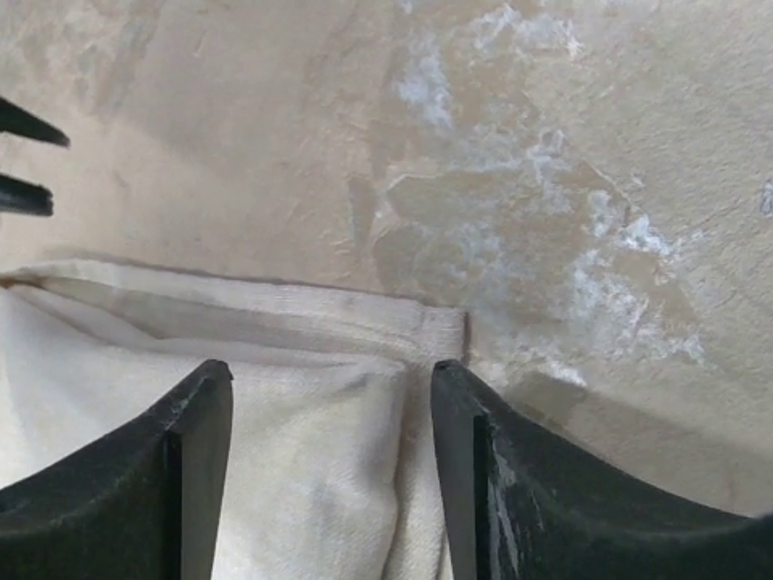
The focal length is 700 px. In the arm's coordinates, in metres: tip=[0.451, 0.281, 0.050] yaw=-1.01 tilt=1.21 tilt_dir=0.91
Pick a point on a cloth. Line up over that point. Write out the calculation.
Cloth: pixel (81, 334)
Going straight down, the gripper lands at: (412, 379)
Error right in the picture ≈ -0.144 m
Error up in the picture ≈ 0.023 m
Picture right, in the arm's axes = (cos(yaw), sin(yaw)) = (cos(-1.01), sin(-1.01)) = (0.532, -0.847)
Picture up, in the arm's axes = (-sin(yaw), cos(yaw)) = (0.847, 0.532)
Move = error right × picture right + error up × picture up = -0.144 × (0.532, -0.847) + 0.023 × (0.847, 0.532) = (-0.057, 0.134) m
Target = tip + move = (0.451, 0.281) + (-0.057, 0.134) = (0.394, 0.415) m
Length of the move = √((-0.057)² + 0.134²) = 0.146 m
Already lined up (within 0.02 m)? 0.146 ≥ 0.02, so no
